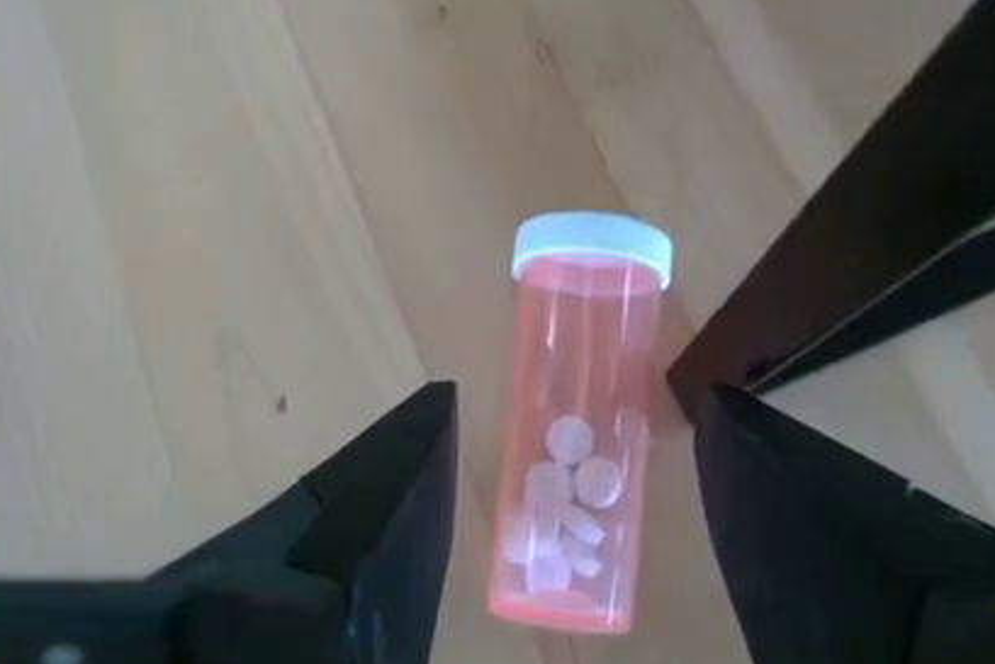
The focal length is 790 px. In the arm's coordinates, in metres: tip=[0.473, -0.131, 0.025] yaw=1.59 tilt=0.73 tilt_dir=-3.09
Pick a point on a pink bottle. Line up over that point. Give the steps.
Pink bottle: at (572, 456)
Going straight down, the gripper lands at: (579, 440)
Offset right in the picture ≈ -0.001 m
Offset up in the picture ≈ -0.002 m
Picture right, in the arm's axes = (cos(yaw), sin(yaw)) = (cos(1.59), sin(1.59)) = (-0.019, 1.000)
Picture up, in the arm's axes = (-sin(yaw), cos(yaw)) = (-1.000, -0.019)
Move = offset right * picture right + offset up * picture up = -0.001 * (-0.019, 1.000) + (-0.002) * (-1.000, -0.019) = (0.002, -0.001) m
Target = tip + move = (0.473, -0.131) + (0.002, -0.001) = (0.475, -0.132) m
Length of the move = sqrt(0.002^2 + (-0.001)^2) = 0.002 m
Lined up before moving (within 0.02 m)? 0.002 < 0.02, so yes
